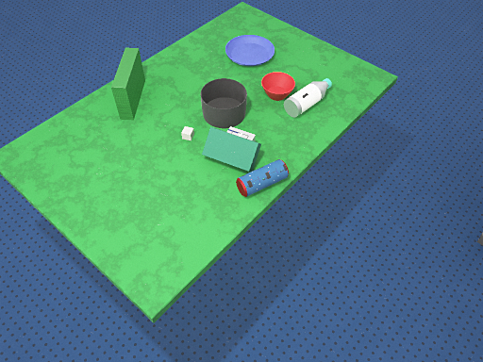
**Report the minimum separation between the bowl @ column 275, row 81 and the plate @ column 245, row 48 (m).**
0.088 m

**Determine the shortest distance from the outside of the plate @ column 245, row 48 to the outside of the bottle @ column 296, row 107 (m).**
0.184 m

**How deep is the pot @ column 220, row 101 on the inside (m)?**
0.071 m

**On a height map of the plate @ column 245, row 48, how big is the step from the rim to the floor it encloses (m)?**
0.020 m

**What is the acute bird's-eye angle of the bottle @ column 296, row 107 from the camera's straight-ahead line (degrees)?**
45 deg

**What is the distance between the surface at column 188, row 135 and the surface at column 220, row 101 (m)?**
0.181 m

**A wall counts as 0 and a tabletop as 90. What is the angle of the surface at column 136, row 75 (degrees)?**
0 deg

